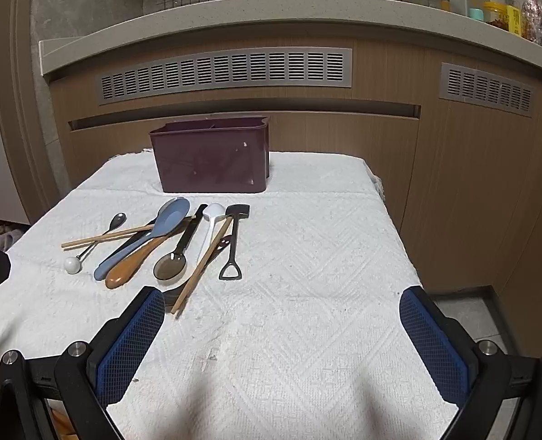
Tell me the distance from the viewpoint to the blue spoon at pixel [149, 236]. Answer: The depth is 32.9 centimetres.
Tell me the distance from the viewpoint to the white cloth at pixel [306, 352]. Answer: The depth is 20.5 centimetres.
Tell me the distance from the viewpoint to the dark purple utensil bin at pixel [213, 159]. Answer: The depth is 40.8 centimetres.
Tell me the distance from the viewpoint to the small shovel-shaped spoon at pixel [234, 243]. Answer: The depth is 32.8 centimetres.
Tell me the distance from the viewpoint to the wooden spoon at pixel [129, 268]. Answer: The depth is 28.3 centimetres.
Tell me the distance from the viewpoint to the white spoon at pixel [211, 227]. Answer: The depth is 35.6 centimetres.
